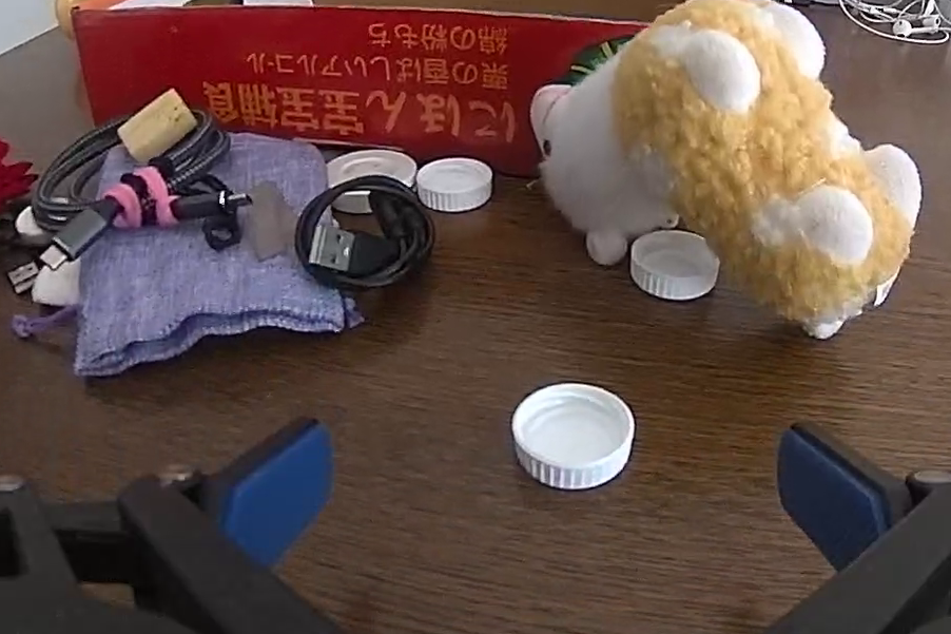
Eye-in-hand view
Which vertical line of a 3x3 composition grid lies closer to the plush toy: left or right? Answer: right
Rotate this image 180 degrees: would the white bottle cap at [569, 429] then appear higher than the plush toy? Answer: yes
